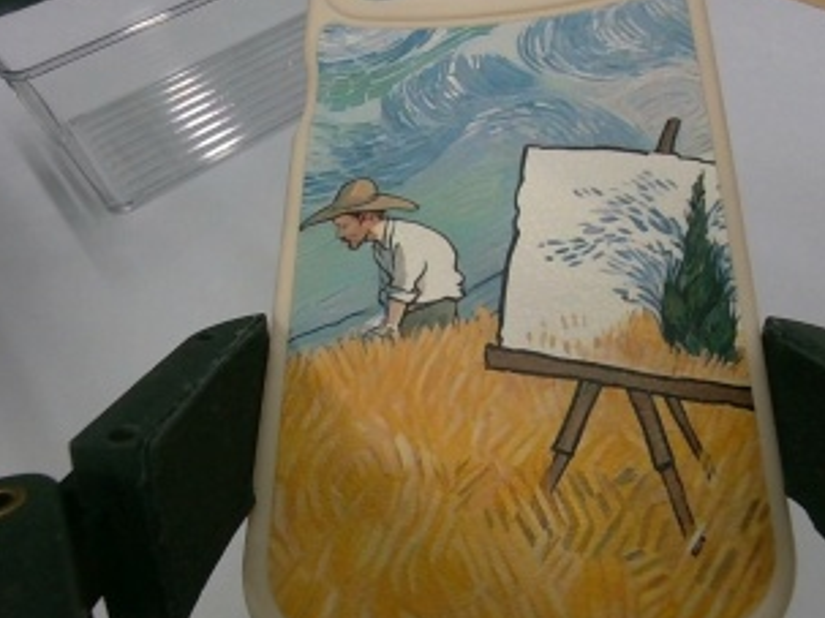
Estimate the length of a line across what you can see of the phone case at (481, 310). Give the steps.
True size ~ 7.1 cm
Edge pixels: (276, 310), (755, 310)
Size in pixels = 755 - 276 = 479 px
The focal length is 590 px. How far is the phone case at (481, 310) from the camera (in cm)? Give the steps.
Depth = focal length * true size / size in pixels = 590 * 7.1 / 479 = 8.7 cm
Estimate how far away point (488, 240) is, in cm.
9.0
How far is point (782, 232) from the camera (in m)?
0.242
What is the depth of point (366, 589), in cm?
7.7
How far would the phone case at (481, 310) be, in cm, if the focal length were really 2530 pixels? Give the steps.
Depth = focal length * true size / size in pixels = 2530 * 7.1 / 479 = 37.5 cm
